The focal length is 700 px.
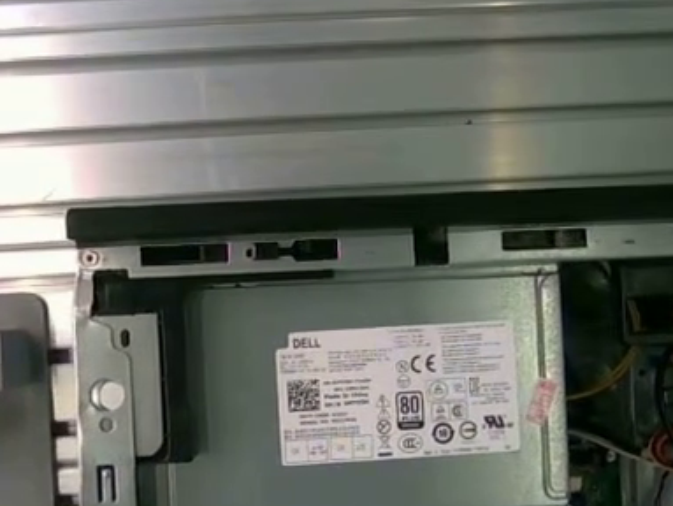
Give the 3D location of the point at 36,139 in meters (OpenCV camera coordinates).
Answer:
(-0.163, -0.062, 0.370)

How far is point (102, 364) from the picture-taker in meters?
0.20

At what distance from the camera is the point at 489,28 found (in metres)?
0.41

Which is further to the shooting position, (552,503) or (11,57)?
(11,57)

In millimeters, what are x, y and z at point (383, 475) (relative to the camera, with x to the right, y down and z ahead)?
(15, 71, 221)

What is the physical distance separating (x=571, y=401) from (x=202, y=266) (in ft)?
0.82

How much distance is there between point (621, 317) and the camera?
23.9 cm

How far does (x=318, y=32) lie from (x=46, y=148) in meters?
0.16

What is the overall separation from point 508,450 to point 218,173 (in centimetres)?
22.2

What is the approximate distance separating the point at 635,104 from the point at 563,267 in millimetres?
216

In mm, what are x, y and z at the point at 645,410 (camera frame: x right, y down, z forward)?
(163, 84, 381)

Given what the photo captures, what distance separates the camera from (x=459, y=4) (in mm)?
406

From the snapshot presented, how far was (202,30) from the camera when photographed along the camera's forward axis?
387 millimetres

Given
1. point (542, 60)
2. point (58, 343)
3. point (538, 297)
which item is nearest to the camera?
point (538, 297)

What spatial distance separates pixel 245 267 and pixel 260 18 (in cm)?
22.3

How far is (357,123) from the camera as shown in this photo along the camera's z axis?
392mm

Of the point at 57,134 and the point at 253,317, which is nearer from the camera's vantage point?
the point at 253,317

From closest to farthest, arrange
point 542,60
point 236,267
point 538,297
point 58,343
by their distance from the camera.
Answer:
point 236,267 < point 538,297 < point 58,343 < point 542,60

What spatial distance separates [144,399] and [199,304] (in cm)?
3.5

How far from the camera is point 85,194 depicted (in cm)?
37.0

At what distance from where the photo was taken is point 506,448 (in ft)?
0.74

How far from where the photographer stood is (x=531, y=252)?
0.736ft

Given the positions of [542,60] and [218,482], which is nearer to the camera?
[218,482]
